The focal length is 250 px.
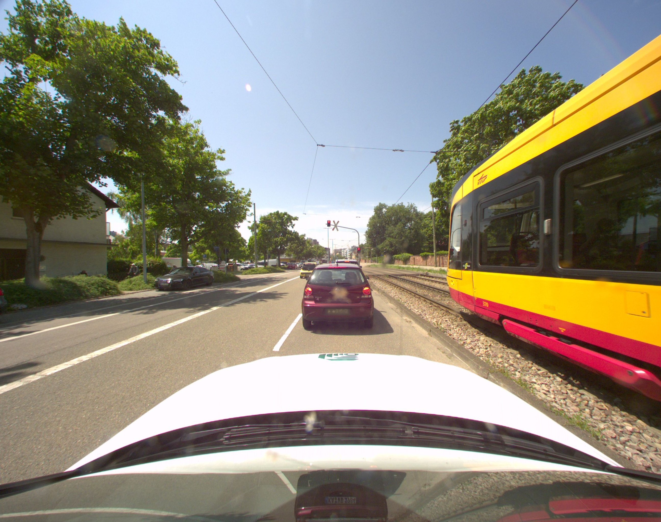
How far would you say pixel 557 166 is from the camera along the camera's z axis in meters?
2.69

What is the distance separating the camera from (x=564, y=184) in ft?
14.9

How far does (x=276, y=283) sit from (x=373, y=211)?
202 feet

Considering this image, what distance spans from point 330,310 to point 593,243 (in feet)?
13.1

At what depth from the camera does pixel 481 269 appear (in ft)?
15.1

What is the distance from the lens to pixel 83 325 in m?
6.40

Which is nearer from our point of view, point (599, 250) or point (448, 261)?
point (599, 250)

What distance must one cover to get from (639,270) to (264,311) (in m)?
7.38

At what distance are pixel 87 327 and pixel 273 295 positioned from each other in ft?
19.6

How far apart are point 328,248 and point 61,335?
60.4 m

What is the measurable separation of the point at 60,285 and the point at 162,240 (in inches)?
632

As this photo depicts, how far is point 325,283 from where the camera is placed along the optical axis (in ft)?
17.3

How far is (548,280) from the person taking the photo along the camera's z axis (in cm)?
310

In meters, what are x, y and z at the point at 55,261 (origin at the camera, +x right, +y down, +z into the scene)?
(-19.30, 0.12, 17.08)

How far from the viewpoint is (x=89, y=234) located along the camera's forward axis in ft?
62.7

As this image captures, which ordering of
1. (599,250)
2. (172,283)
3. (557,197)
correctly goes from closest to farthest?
(599,250), (557,197), (172,283)

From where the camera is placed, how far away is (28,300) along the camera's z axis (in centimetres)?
963

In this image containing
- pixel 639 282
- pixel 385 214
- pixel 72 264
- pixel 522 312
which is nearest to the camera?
pixel 639 282

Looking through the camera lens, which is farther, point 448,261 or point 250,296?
point 250,296

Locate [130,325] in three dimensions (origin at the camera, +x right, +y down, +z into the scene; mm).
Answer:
(-5063, 1613, 6126)

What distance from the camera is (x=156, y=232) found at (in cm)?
2332

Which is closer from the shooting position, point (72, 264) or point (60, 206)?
point (60, 206)

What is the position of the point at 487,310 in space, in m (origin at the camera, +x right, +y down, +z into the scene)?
(2.81, 0.94, 4.57)
